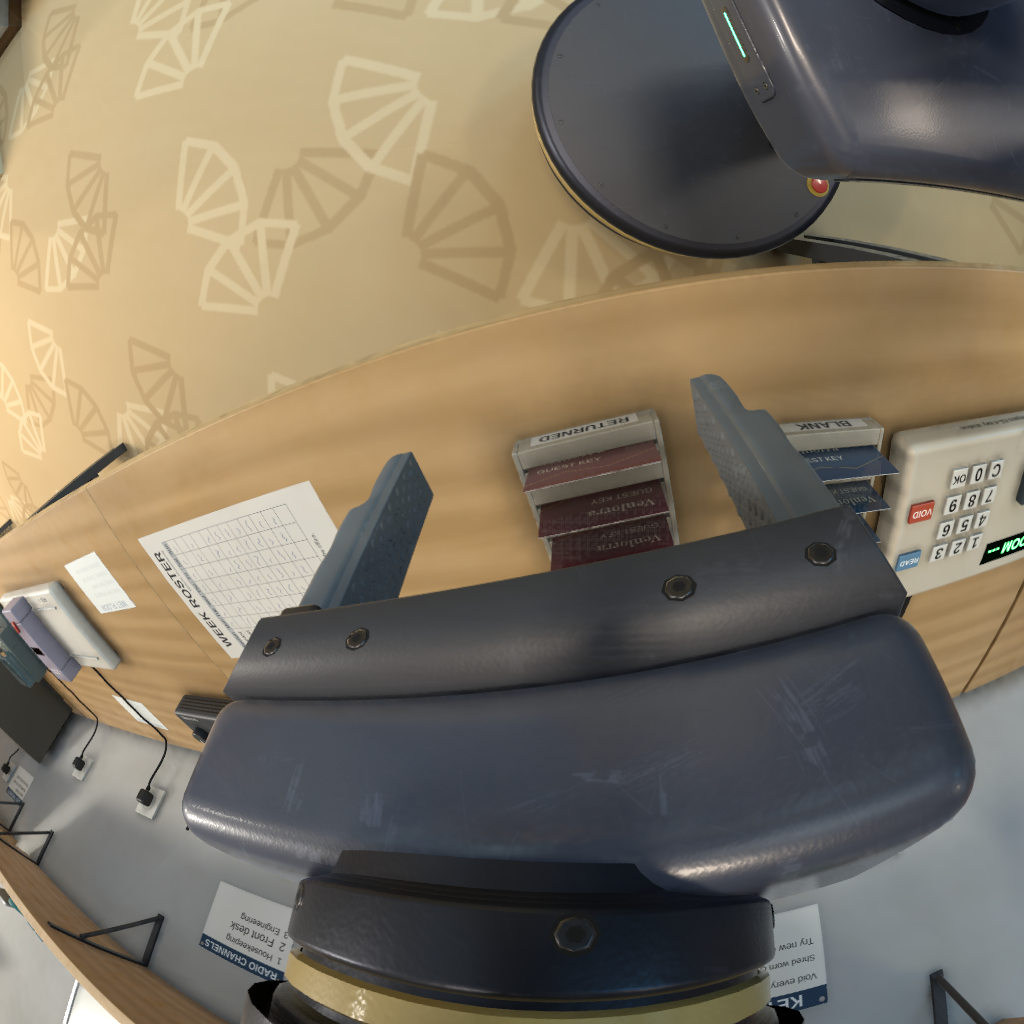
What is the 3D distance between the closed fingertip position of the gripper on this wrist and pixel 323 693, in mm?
111

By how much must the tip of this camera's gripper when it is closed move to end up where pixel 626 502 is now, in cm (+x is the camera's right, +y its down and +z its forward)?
(6.2, 1.8, 14.9)

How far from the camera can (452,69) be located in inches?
27.41

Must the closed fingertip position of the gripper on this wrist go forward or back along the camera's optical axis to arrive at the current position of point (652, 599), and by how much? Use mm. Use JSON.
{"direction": "back", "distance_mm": 94}

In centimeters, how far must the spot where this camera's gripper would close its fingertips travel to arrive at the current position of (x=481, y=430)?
18.1

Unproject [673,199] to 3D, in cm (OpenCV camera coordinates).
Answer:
(27.1, -52.4, 63.7)

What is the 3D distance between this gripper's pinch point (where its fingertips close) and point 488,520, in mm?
222

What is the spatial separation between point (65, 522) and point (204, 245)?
0.912 meters

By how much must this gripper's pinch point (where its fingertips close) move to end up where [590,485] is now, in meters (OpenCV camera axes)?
(0.040, 0.006, 0.165)

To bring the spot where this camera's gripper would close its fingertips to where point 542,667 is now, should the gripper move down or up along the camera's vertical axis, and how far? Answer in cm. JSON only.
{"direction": "down", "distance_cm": 4.4}

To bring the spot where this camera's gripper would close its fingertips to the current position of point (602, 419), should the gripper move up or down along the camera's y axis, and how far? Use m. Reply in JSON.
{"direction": "up", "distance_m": 0.039}

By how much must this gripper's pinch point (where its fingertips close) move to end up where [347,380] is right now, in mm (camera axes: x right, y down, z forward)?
(-131, -70, 161)

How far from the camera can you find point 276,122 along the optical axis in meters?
0.761

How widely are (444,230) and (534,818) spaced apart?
1115mm

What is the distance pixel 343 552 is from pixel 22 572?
1.032 meters

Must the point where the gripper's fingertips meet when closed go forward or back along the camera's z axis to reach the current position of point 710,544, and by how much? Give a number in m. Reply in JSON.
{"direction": "back", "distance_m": 0.090}

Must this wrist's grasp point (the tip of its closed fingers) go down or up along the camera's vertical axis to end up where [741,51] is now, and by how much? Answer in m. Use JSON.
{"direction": "up", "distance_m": 0.223}

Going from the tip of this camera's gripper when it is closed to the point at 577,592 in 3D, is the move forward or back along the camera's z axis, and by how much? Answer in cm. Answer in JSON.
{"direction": "back", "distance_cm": 8.8}

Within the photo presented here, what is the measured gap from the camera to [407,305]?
3.383ft

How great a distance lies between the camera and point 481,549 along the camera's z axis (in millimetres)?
389
